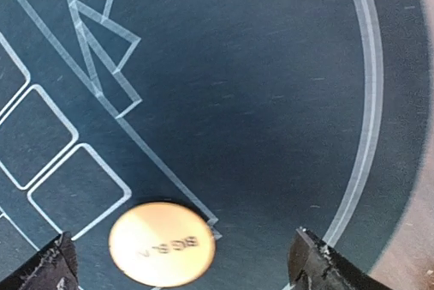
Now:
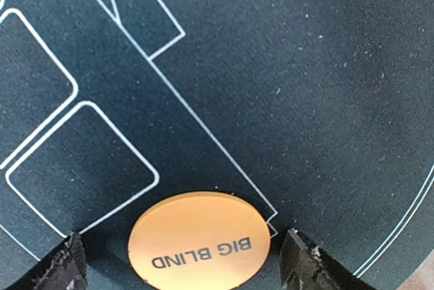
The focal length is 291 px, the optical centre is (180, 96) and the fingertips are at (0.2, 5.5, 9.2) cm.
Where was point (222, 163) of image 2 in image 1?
[171, 182]
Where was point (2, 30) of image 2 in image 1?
[28, 99]
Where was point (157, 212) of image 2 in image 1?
[129, 217]
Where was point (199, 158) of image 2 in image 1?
[154, 178]
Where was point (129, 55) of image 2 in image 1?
[107, 114]
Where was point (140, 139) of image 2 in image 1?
[116, 167]
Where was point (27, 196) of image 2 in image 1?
[43, 208]
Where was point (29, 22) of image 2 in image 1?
[45, 95]
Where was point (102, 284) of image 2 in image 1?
[94, 278]
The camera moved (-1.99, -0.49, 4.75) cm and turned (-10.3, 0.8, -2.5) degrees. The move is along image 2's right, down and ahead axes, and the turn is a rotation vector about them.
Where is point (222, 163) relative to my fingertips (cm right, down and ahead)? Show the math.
In image 1: (171, 182)
Lens distortion: small
Corrected for the turn = (171, 182) rotated by (10.3, -0.8, 2.5) degrees = (165, 127)
Shift in x = 165 - 222 = -57 px
Pixels from centre = 165 - 180 = -15 px
Depth = (focal length * move right - pixels from centre * move ahead) / shift = (291 * (-1.99) - (-15) * 4.75) / (-57) = (-579.09 - (-71.25)) / (-57) = -507.84 / (-57) = 8.9 cm
Right of the camera = (x - centre x) * depth / focal length = (222 - 180) * 8.9 / 291 = 1.3 cm
Down from the camera = (y - centre y) * depth / focal length = (163 - 96) * 8.9 / 291 = 2.0 cm
Offset = (right, down, depth) - fingertips = (1.3, 2.0, 8.9) - (0.2, 5.5, 9.2) = (1.1, -3.5, -0.3) cm
If I closed now, would that point be between the fingertips? no
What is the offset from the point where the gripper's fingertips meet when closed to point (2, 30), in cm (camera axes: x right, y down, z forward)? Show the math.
In image 1: (28, 99)
Lens distortion: too large to triangulate
Estimated depth: about 7.3 cm
Right of the camera: about -5.2 cm
Down from the camera: about -1.9 cm
Offset = (right, down, depth) - fingertips = (-5.2, -1.9, 7.3) - (0.2, 5.5, 9.2) = (-5.4, -7.4, -1.9) cm
If I closed now, would that point be between the fingertips? no
